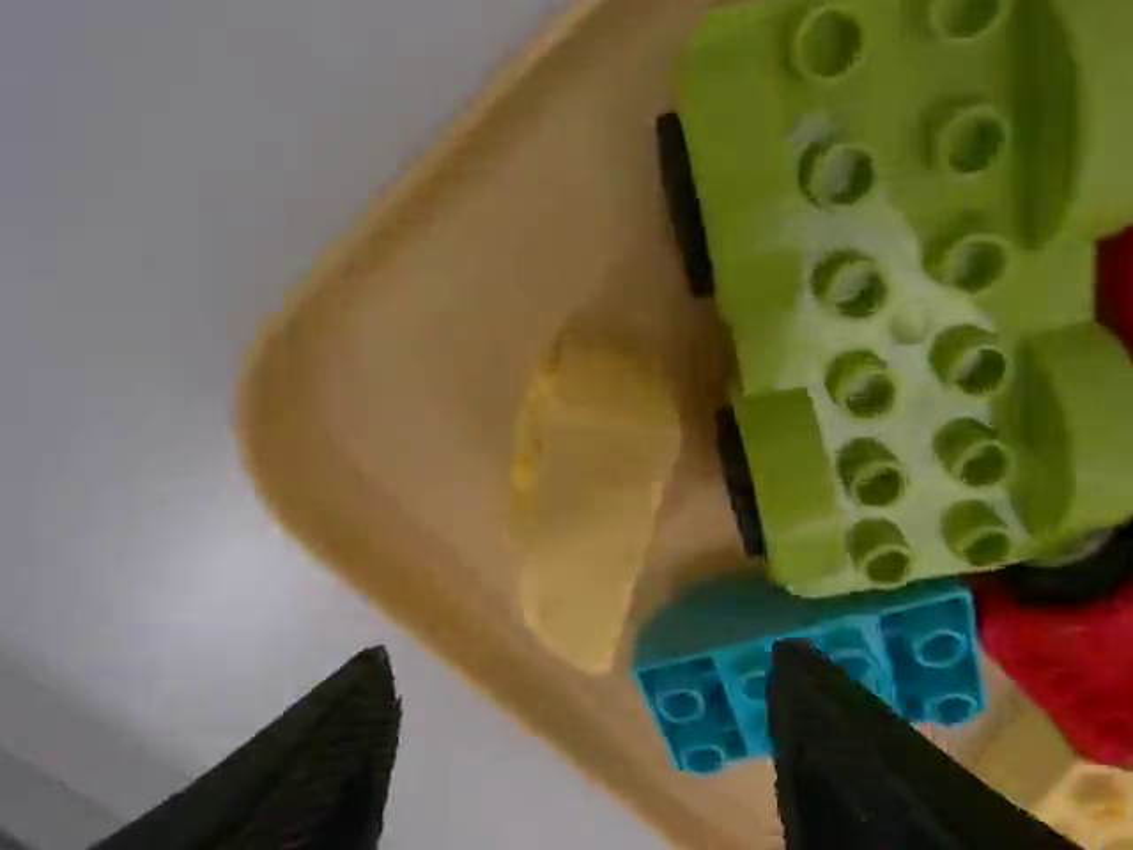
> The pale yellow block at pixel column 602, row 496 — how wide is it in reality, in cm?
2.6
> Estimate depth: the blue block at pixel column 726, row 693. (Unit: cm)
13.9
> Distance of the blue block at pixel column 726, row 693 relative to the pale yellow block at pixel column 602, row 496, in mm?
59
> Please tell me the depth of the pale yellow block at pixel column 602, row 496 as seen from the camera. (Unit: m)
0.107
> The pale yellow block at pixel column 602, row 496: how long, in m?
0.052
